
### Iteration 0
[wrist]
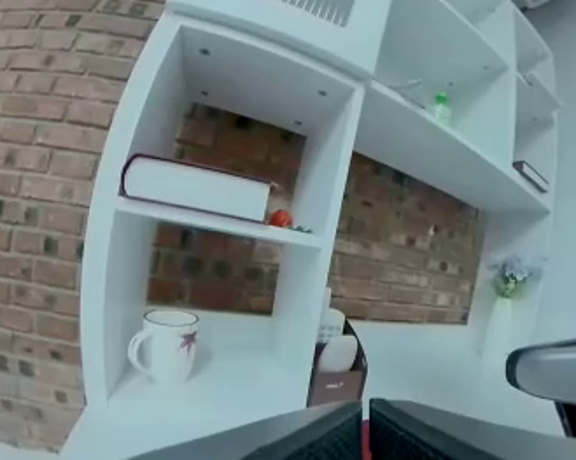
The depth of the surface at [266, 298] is 64 centimeters.
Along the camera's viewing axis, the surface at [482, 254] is 76 centimeters out.

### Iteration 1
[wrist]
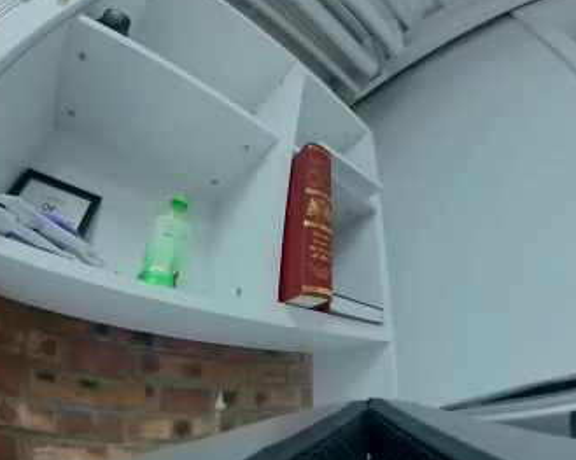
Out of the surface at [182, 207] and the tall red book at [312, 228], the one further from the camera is the surface at [182, 207].
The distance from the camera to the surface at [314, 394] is 57 centimeters.
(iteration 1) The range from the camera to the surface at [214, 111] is 44 centimeters.
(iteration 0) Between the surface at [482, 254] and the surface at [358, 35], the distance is 80 centimeters.
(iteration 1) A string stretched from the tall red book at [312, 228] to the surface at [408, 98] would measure 123 centimeters.
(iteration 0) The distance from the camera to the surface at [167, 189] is 31 centimeters.
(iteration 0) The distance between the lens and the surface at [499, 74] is 52 centimeters.
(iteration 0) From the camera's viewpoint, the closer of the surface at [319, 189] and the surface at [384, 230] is the surface at [319, 189].
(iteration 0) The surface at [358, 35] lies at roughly 35 centimeters from the camera.
